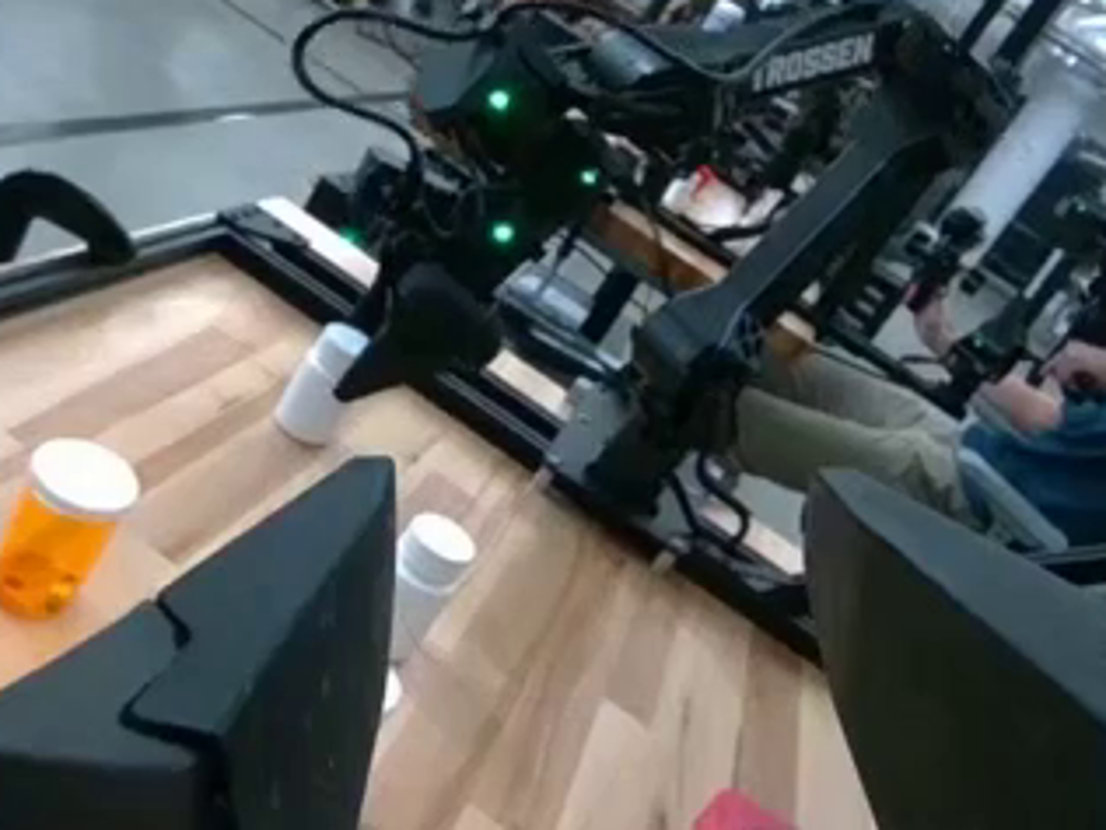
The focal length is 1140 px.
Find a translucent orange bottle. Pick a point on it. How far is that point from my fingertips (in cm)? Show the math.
Where the fingertips would meet: pixel (620, 527), depth ≈ 11.0 cm
Translucent orange bottle: pixel (82, 488), depth ≈ 46.4 cm
Forward = object depth − fingertip depth = 46.4 − 11.0 = 35.4 cm
Right of the fingertips ≈ -18.7 cm
Down from the fingertips ≈ 4.6 cm
Straight-line distance = √(forward² + right² + down²) = √(35.4² + (-18.7)² + 4.6²) = 40.3 cm
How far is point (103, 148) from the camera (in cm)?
314.9
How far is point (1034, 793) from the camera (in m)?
0.069
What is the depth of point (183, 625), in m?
0.071
